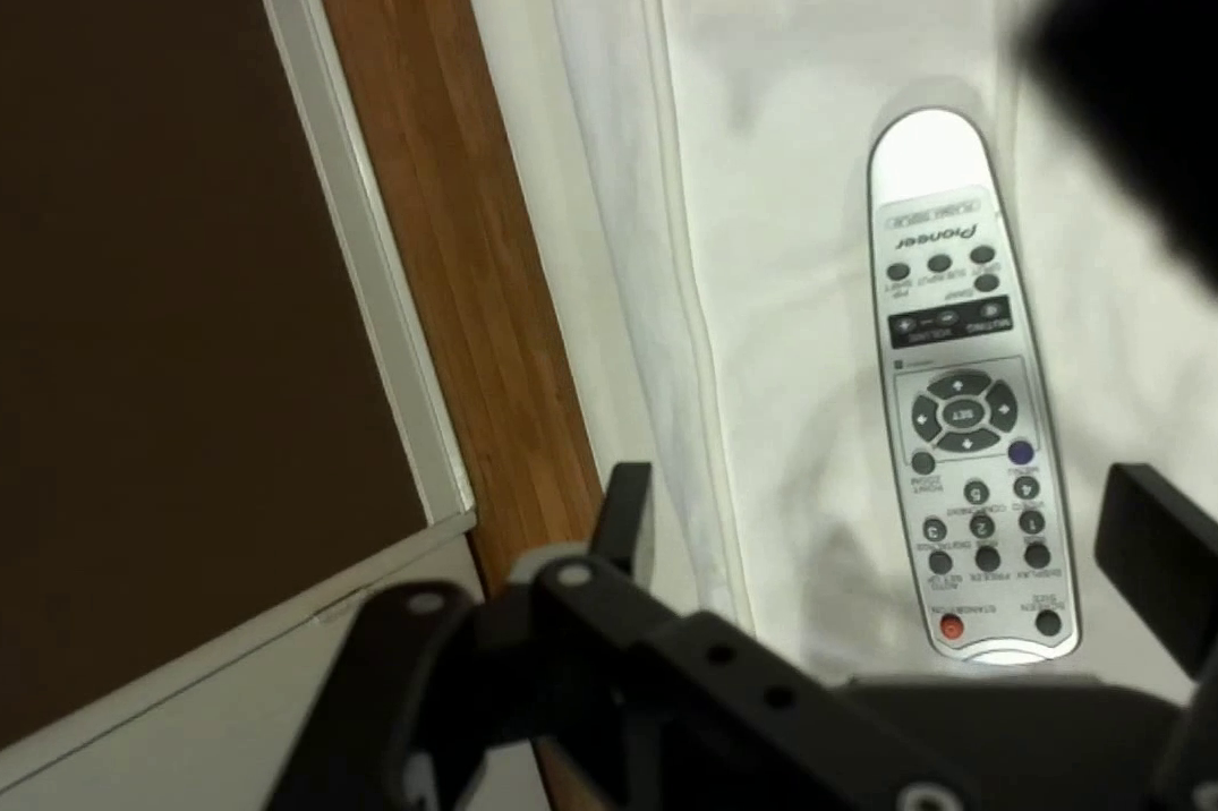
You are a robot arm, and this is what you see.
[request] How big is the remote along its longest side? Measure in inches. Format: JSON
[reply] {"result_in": 6.7}
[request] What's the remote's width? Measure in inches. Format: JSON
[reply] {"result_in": 1.8}
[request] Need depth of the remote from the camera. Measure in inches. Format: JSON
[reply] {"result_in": 9.6}
